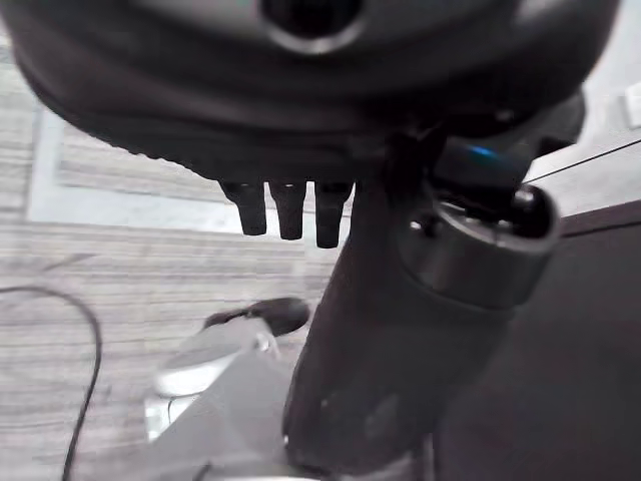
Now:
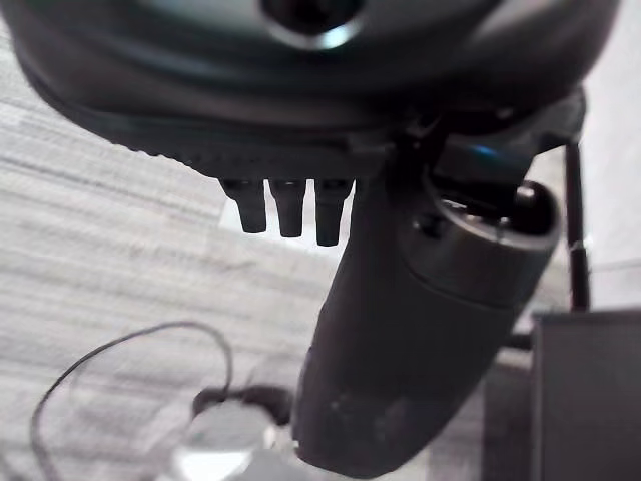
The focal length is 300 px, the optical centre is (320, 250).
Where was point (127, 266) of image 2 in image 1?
moved
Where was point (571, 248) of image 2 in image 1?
out of view
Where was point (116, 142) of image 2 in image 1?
on the gripper
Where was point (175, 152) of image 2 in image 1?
on the gripper
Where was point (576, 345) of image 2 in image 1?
out of view
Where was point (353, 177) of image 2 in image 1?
on the gripper
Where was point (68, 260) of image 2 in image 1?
hidden
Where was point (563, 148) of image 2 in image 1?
out of view
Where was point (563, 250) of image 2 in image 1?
out of view
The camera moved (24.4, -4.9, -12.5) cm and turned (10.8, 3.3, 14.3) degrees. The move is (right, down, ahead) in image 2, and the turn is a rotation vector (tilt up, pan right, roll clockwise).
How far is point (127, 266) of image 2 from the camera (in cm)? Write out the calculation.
Same point in image 1: it moved, so can't triangulate
Depth by eye ≈ 6.0 cm
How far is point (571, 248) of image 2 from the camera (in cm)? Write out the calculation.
Same point in image 1: out of view, so can't triangulate
Depth by eye ≈ 56.1 cm
